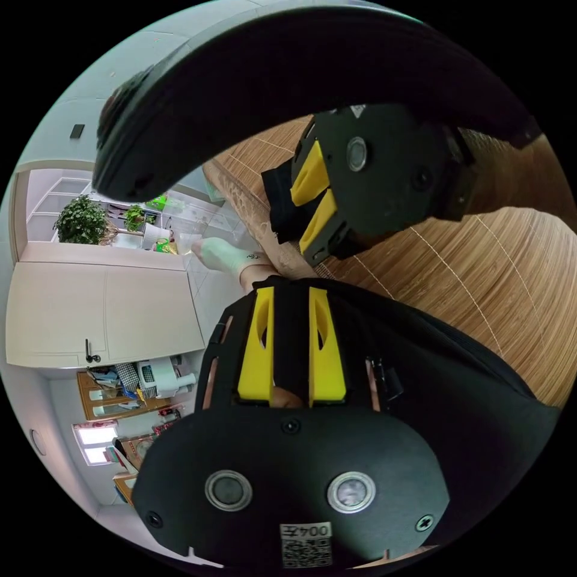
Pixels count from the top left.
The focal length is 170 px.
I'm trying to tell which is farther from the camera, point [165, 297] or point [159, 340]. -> point [165, 297]
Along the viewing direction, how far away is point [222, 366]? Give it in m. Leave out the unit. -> 0.07
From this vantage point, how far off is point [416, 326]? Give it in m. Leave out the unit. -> 0.17
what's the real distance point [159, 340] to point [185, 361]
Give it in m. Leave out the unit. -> 0.92
